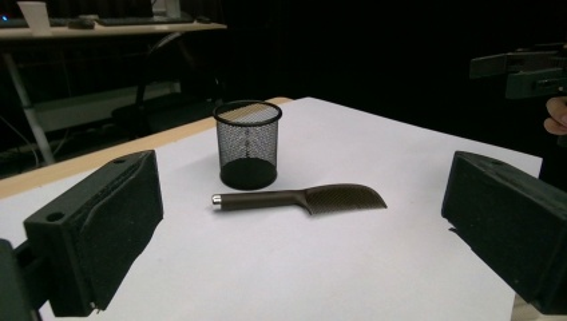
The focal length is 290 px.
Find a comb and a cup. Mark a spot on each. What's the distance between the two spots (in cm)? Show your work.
Comb: at (301, 198), depth ~ 36.5 cm
Cup: at (248, 143), depth ~ 36.0 cm
Difference across the image ~ 9.5 cm
Depth difference = 36.5 - 36.0 = 0.5 cm
Total distance = sqrt(difference across the image**2 + depth difference**2) = sqrt(9.5**2 + 0.5**2) = 9.5 cm
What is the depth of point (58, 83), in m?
1.494
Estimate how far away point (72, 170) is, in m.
0.459
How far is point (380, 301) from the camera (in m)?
0.255
